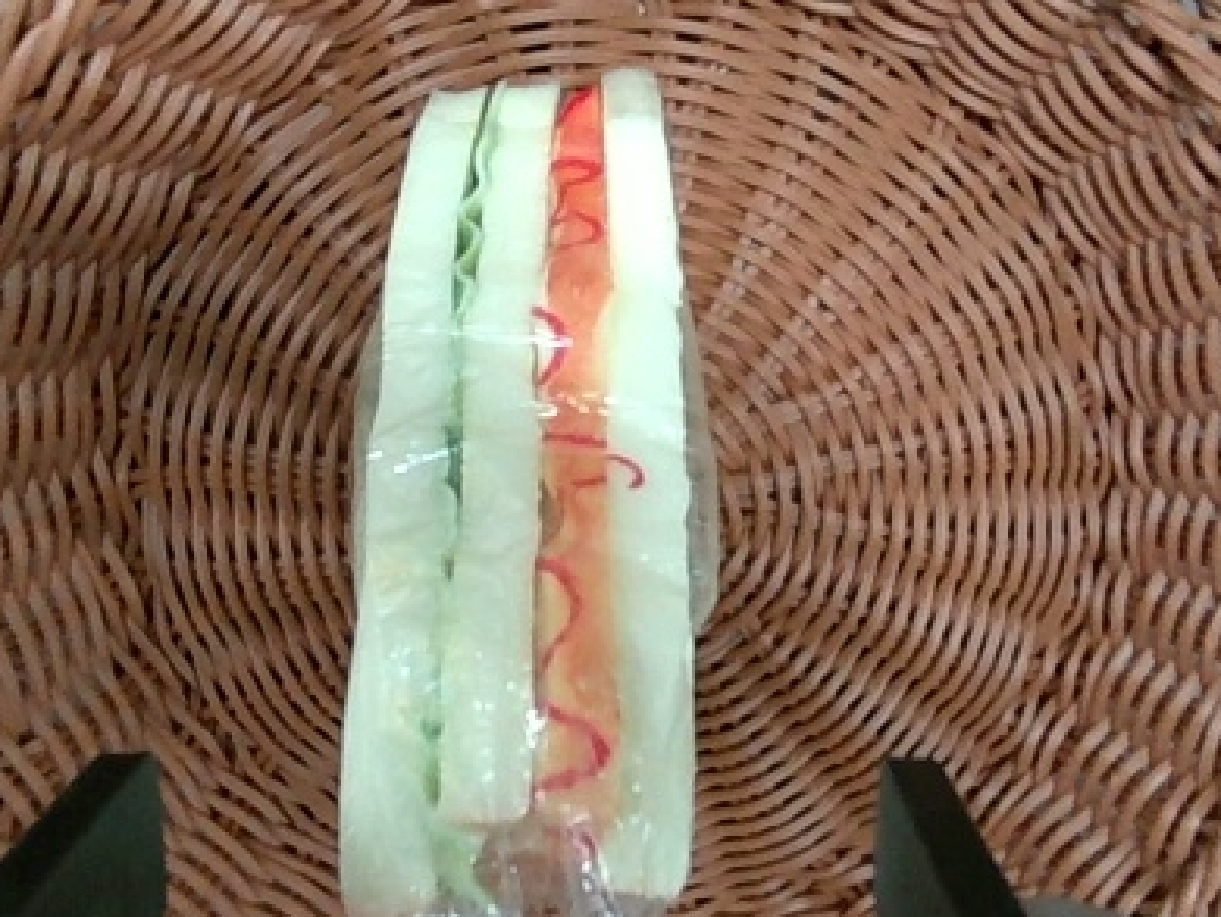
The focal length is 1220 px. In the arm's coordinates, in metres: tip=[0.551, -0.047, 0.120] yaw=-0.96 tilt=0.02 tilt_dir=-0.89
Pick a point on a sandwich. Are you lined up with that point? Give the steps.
Sandwich: pixel (521, 527)
Spot straight below the gripper: (529, 777)
Gap right in the picture ~ -0.001 m
Gap up in the picture ~ 0.029 m
Picture right, in the arm's axes = (cos(yaw), sin(yaw)) = (cos(-0.96), sin(-0.96)) = (0.574, -0.819)
Picture up, in the arm's axes = (-sin(yaw), cos(yaw)) = (0.819, 0.574)
Move = gap right * picture right + gap up * picture up = -0.001 * (0.574, -0.819) + 0.029 * (0.819, 0.574) = (0.023, 0.017) m
New position = tip + move = (0.551, -0.047) + (0.023, 0.017) = (0.574, -0.030) m
Length of the move = sqrt(0.023**2 + 0.017**2) = 0.029 m
Lined up (within 0.02 m)? 0.029 >= 0.02, so no
